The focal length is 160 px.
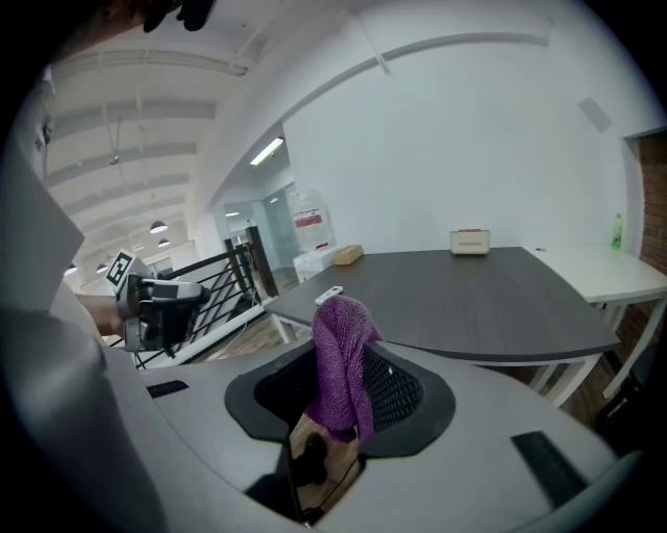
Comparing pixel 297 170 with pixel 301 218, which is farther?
pixel 297 170

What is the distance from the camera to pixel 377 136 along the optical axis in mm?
831

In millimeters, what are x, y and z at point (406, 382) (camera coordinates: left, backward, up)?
(-31, -60, -56)

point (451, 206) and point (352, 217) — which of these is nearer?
point (451, 206)

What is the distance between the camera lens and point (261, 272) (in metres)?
2.27

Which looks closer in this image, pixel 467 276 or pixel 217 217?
pixel 467 276

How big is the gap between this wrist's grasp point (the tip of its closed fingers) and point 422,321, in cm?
37.3

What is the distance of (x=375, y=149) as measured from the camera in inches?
34.23

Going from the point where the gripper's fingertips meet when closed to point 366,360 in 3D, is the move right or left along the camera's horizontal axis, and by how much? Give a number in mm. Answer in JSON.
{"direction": "right", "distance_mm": 24}

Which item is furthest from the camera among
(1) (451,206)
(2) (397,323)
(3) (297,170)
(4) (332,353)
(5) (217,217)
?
(5) (217,217)

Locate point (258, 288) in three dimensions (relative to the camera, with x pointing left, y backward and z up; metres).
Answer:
(1.280, -2.296, -0.384)

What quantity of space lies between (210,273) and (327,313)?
2.74m

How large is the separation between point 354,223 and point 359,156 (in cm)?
47.2

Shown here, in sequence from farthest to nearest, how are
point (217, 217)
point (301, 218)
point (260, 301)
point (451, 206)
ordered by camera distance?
1. point (217, 217)
2. point (260, 301)
3. point (301, 218)
4. point (451, 206)

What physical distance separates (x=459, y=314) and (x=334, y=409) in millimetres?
429

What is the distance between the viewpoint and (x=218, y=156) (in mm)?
1909

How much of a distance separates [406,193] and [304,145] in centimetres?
93.8

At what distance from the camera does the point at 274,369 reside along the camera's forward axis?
0.07 meters

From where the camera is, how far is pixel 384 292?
584mm

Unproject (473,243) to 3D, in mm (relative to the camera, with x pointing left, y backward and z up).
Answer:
(-659, -637, 106)

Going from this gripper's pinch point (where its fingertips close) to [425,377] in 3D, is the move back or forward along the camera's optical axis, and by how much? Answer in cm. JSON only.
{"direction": "back", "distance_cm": 5.0}

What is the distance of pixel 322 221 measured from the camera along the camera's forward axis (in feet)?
3.61

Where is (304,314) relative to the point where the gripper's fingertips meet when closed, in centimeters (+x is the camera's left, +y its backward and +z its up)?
(12.2, -44.1, -13.0)

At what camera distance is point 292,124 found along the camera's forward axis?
43.48 inches

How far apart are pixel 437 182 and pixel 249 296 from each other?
2.76 m

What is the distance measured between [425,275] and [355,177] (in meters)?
0.80

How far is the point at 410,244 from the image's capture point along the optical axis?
98.5 cm
